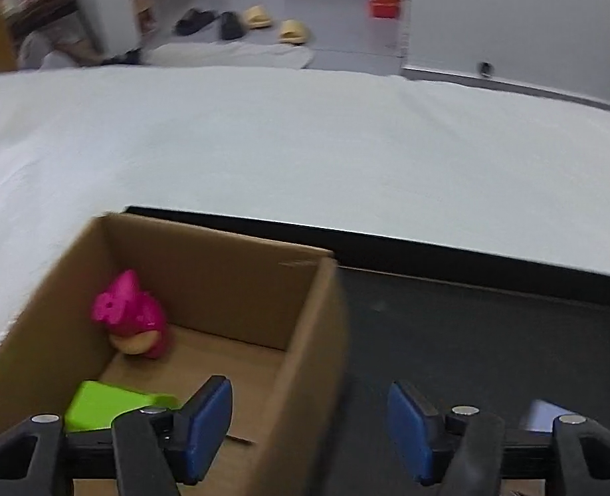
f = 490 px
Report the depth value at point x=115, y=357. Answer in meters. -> roughly 0.325 metres
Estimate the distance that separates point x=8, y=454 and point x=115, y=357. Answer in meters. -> roughly 0.266 metres
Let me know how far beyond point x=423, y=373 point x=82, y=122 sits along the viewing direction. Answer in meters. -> roughly 0.294 metres
